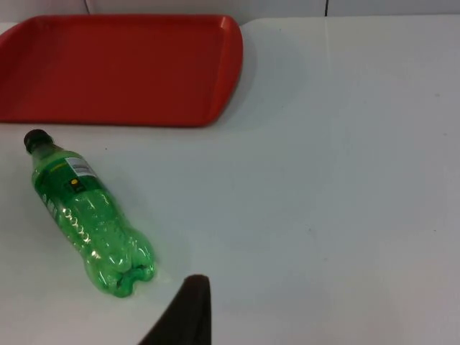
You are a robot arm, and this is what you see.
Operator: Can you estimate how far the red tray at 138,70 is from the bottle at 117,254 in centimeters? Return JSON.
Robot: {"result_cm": 34.7}
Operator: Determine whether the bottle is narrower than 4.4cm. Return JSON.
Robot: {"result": false}
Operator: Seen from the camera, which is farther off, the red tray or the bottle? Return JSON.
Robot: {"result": "red tray"}
